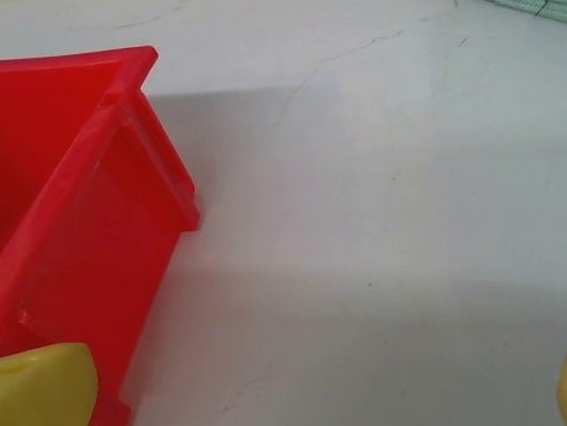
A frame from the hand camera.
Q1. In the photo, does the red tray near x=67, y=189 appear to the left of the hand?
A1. Yep

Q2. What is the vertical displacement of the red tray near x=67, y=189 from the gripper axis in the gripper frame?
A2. 0.4 inches up

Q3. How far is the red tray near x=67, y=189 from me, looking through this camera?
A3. 5.6 inches

